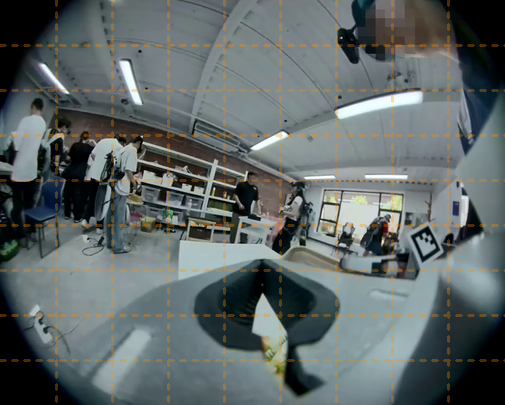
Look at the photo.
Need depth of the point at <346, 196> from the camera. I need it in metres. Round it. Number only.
4.5
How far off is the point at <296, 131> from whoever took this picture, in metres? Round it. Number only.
2.2
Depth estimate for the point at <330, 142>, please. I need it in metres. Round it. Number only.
2.5
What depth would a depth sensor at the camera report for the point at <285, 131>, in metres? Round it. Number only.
2.1
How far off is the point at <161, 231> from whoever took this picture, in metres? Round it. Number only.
2.3
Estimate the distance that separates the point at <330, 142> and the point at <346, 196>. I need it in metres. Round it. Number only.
3.2
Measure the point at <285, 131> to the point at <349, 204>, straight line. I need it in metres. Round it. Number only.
4.4
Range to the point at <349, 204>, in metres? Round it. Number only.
4.4
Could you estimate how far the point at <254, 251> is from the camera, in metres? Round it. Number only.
0.8
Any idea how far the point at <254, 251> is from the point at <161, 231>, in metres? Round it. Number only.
2.7
